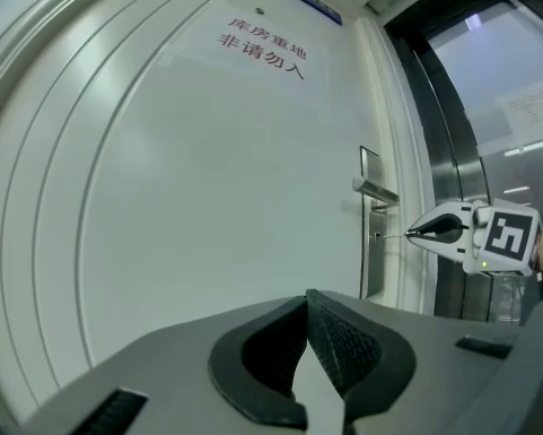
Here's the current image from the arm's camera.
What's the distance between pixel (181, 280) and the thin silver metal key at (390, 237), in mm?
Answer:
387
does pixel (351, 62) exceed 300 mm in distance from the camera
Yes or no?
Answer:
Yes
Give me the direct distance from pixel (263, 249) to pixel (228, 189). Give it in mm.
Answer:
90
Which one is farther, camera-wise: the thin silver metal key at (390, 237) or pixel (181, 280)?
Answer:
thin silver metal key at (390, 237)
Could you estimate how far pixel (313, 322) is from the camera, in mm?
Answer:
94
